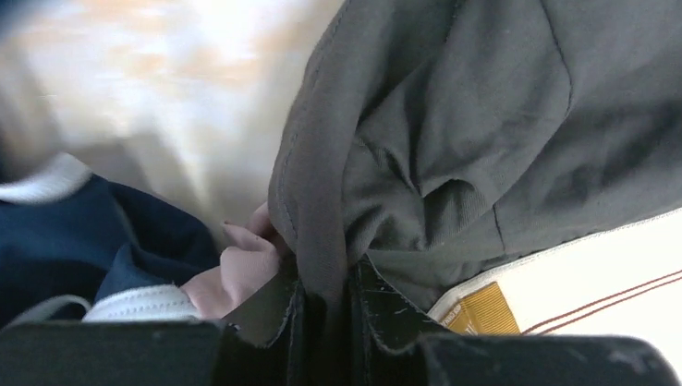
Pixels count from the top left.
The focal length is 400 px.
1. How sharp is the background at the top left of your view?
Blurry and out of focus
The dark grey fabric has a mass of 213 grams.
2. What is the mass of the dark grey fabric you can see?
The dark grey fabric has a mass of 213 grams.
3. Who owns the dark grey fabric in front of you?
I can't tell from the photo who owns the dark grey fabric.
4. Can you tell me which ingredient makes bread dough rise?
Usually yeast
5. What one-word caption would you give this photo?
Laundry
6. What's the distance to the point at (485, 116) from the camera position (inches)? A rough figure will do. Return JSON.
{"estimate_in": 5}
